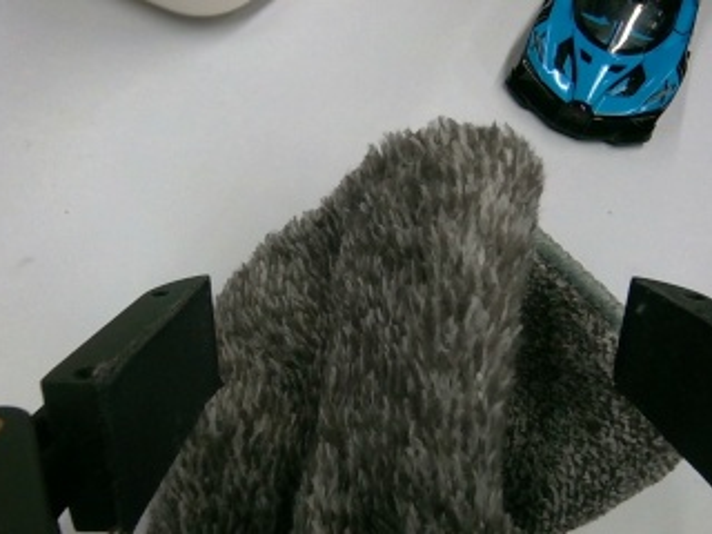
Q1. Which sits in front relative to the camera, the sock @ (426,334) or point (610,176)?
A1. The closer one is the sock @ (426,334).

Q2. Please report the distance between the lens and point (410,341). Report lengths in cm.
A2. Point (410,341) sits about 8.2 cm away.

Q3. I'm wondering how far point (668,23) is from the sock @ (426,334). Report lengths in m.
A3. Roughly 0.216 m in a straight line.

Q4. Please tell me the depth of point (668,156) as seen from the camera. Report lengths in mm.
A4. The camera is 204 mm from point (668,156).

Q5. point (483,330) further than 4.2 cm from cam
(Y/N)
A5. Y.

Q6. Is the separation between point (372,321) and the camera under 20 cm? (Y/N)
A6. Y.

